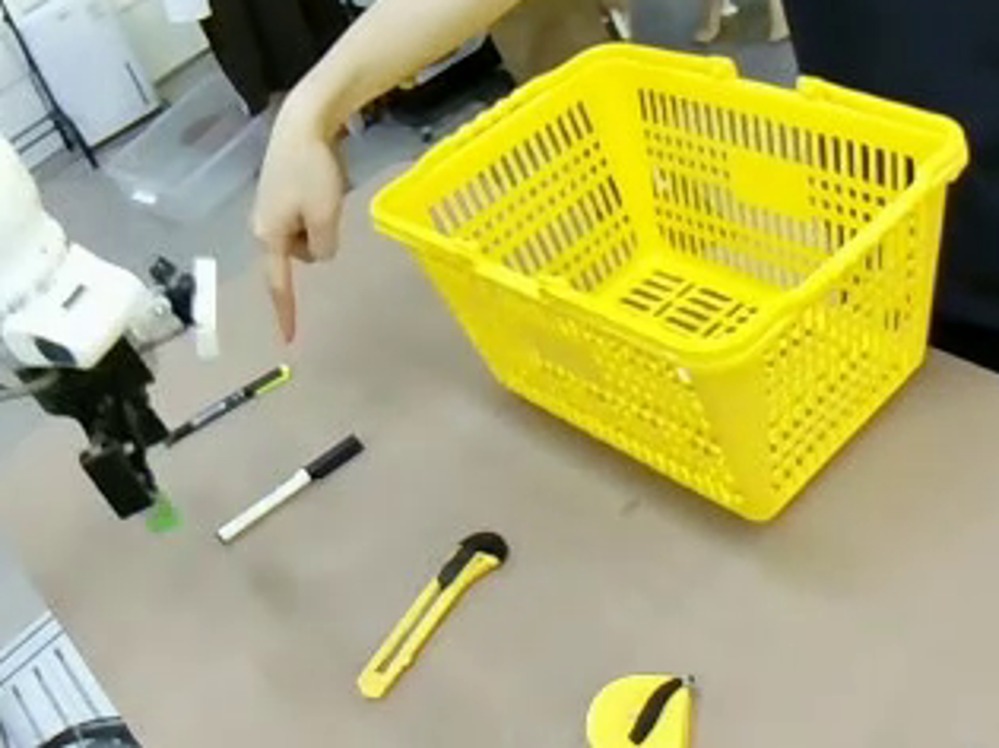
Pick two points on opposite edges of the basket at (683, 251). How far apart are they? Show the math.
Physical size ≈ 27.7 cm
Edges: (571, 423), (756, 84)
Size in the image = √((756 - 571)² + (423 - 84)²) = 386 px
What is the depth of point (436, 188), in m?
0.823
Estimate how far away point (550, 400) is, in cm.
83.7
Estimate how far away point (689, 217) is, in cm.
92.2
